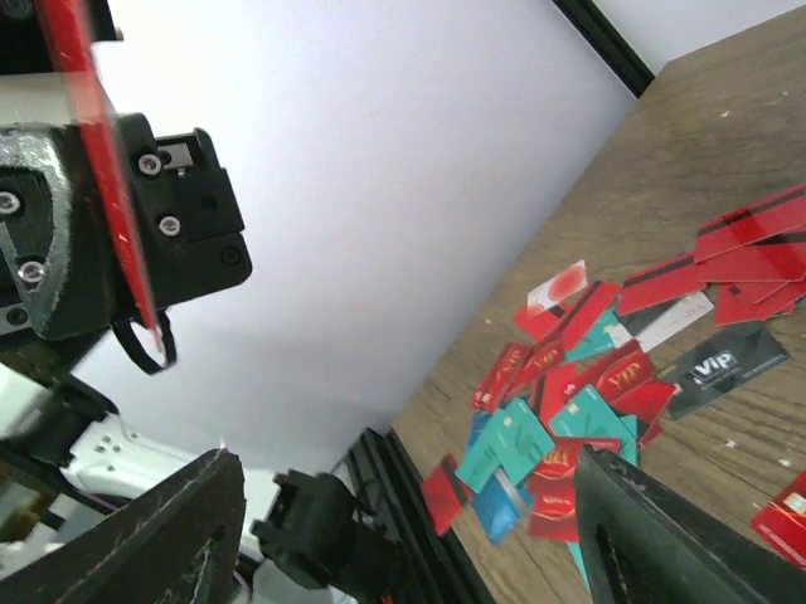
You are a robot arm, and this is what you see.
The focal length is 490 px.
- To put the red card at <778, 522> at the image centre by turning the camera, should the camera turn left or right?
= right
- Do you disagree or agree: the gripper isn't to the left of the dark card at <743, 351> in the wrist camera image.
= disagree
